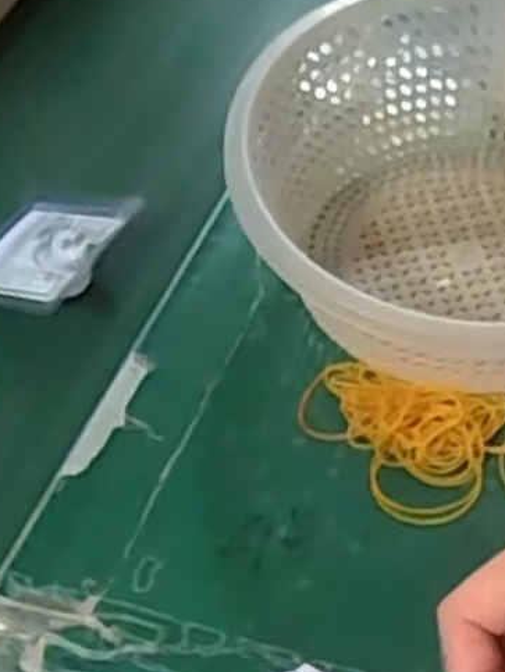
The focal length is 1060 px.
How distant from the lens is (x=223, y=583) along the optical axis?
21.59 inches

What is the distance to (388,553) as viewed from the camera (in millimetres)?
548

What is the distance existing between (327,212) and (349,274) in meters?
0.063

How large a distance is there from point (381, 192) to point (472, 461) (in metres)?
0.211

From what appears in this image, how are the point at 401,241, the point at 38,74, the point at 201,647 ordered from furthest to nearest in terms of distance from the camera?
1. the point at 38,74
2. the point at 401,241
3. the point at 201,647

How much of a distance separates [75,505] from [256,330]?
152 mm

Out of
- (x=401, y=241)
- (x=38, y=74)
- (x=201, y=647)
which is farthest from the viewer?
(x=38, y=74)

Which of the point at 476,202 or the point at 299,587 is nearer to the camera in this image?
the point at 299,587

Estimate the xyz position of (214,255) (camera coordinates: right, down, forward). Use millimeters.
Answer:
(-23, -50, 681)

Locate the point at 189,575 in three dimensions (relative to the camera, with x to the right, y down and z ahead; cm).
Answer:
(-3.3, 12.6, 55.4)

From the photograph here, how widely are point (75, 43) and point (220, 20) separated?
0.169 meters

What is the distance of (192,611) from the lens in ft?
1.777

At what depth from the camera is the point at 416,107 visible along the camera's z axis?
0.715 meters

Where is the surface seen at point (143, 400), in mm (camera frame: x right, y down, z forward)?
(-63, 38, 627)

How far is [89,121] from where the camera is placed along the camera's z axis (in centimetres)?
112.4

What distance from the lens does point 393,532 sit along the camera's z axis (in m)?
0.557

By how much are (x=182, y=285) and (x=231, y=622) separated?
0.753 ft

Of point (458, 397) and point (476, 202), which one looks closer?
point (458, 397)

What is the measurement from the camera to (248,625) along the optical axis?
21.03 inches

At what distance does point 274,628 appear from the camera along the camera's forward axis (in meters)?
0.532

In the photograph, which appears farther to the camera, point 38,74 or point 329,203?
point 38,74

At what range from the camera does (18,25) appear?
1.032 m

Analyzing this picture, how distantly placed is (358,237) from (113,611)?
0.931ft
